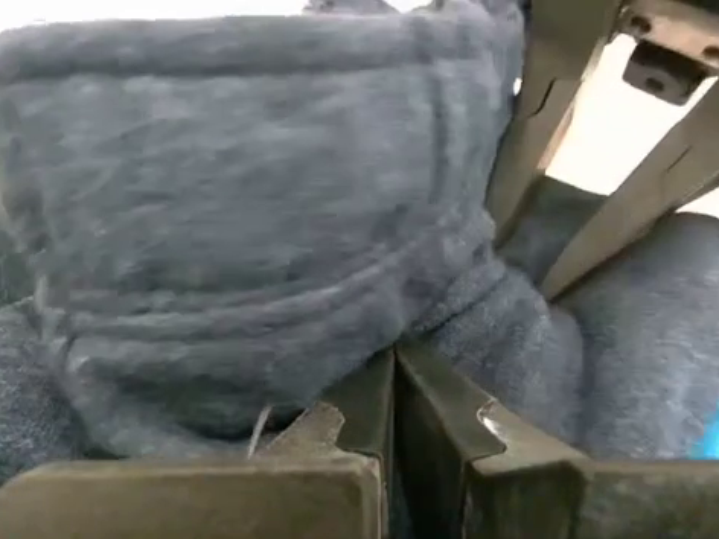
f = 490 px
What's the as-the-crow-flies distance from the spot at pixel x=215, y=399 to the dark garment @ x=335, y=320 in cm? 2.9 centimetres
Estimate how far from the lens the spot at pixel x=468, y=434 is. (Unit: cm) 6.4 centimetres
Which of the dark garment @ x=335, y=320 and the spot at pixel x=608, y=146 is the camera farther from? The spot at pixel x=608, y=146
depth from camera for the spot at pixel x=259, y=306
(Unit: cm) 9.5 centimetres
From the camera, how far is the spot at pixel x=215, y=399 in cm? 9.8 centimetres
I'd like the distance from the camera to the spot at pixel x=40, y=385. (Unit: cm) 10.5 centimetres
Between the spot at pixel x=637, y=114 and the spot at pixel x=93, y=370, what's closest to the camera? The spot at pixel x=93, y=370
